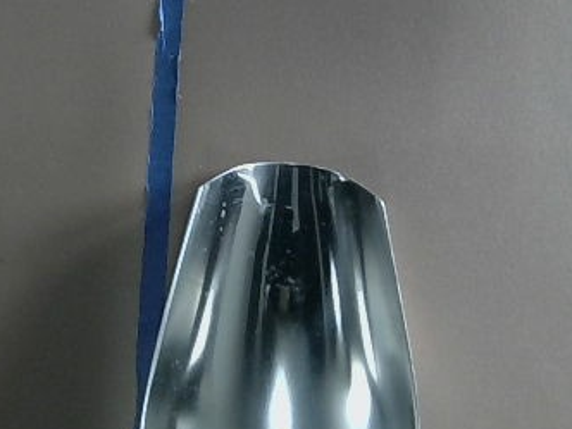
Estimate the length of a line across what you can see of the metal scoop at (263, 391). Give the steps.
Physical span: about 10.2 cm
Endpoints: (145, 391), (414, 391)
Span in the image = 414 - 145 = 269 px
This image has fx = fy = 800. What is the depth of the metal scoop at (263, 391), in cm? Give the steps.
Distance from the camera = focal length * physical span / span in the image = 800 * 10.2 / 269 = 30.3 cm
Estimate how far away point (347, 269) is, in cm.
30.3
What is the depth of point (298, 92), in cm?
31.5
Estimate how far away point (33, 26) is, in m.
0.315
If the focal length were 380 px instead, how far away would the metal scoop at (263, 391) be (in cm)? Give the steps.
Distance from the camera = focal length * physical span / span in the image = 380 * 10.2 / 269 = 14.4 cm
